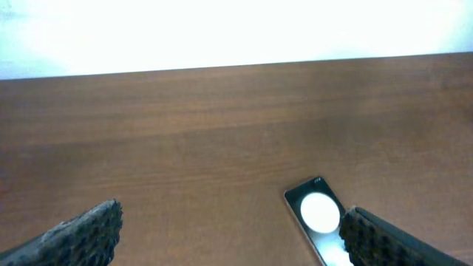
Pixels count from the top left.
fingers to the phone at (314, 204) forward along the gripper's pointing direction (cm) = 19
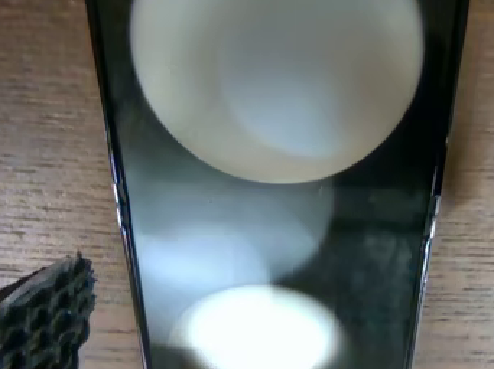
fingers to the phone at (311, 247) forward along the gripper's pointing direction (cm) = 2
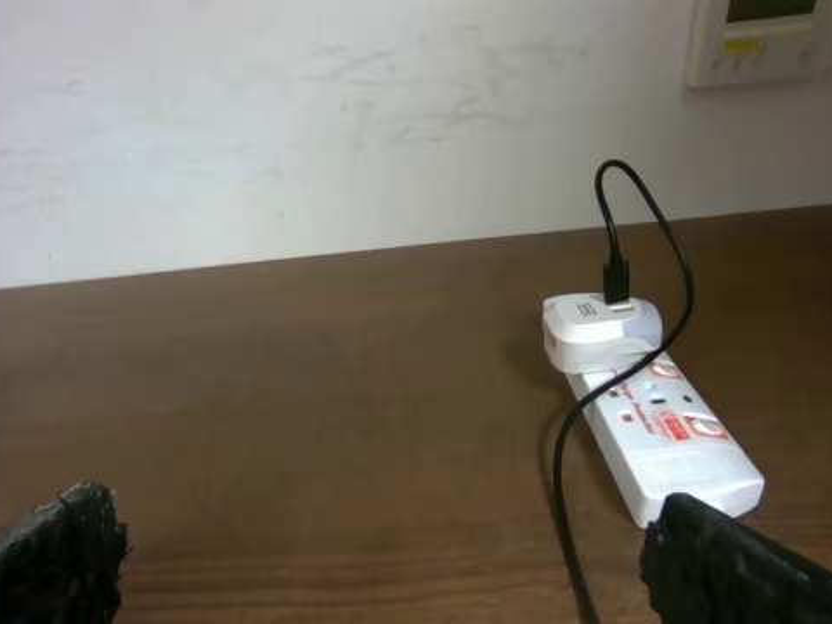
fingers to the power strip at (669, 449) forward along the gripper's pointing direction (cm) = 16
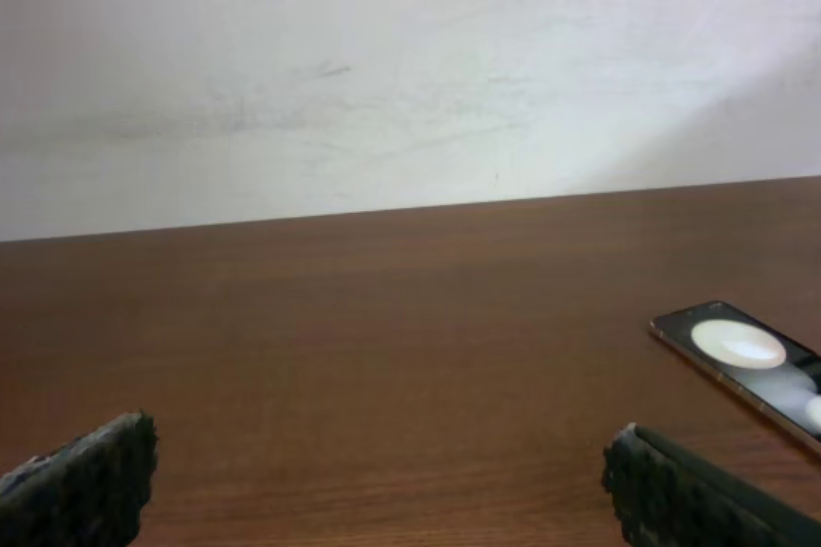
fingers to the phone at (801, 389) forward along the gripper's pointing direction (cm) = 17
